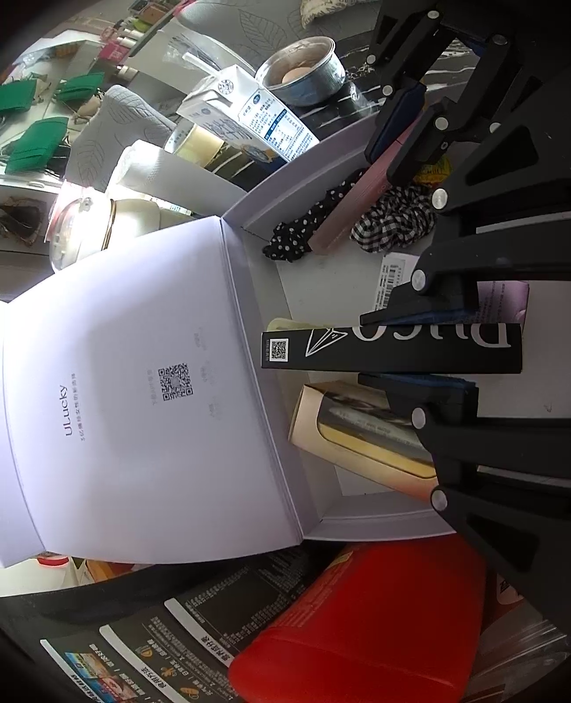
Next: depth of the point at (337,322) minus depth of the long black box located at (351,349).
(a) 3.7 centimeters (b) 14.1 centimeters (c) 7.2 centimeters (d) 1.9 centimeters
c

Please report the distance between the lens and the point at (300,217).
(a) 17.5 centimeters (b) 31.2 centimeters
a

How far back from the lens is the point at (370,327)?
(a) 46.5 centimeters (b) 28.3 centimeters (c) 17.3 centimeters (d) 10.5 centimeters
d

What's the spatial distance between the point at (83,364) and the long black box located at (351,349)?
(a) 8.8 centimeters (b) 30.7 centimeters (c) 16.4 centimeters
c

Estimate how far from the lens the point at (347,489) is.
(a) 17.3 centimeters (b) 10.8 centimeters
a

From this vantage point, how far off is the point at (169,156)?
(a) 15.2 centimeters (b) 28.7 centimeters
a

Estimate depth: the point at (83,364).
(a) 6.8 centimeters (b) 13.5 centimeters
b

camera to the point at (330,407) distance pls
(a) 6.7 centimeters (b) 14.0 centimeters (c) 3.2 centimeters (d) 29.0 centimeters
b

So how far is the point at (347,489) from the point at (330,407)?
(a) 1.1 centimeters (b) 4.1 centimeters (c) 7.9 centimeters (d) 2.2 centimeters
c

